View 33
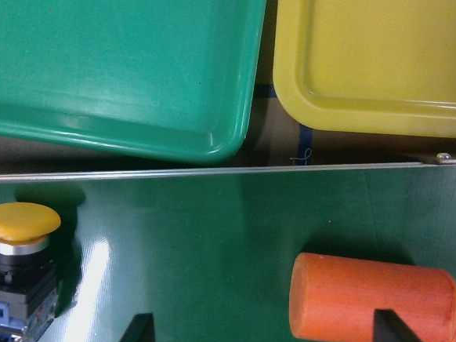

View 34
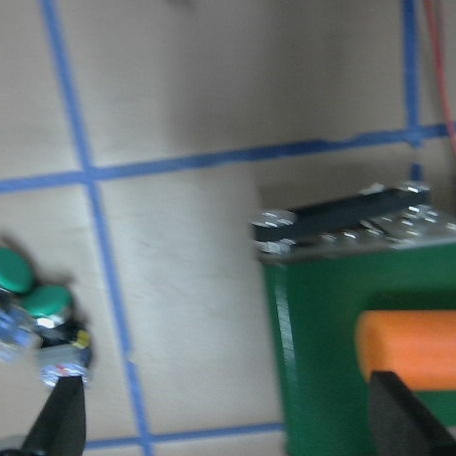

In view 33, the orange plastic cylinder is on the right.
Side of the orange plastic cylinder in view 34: right.
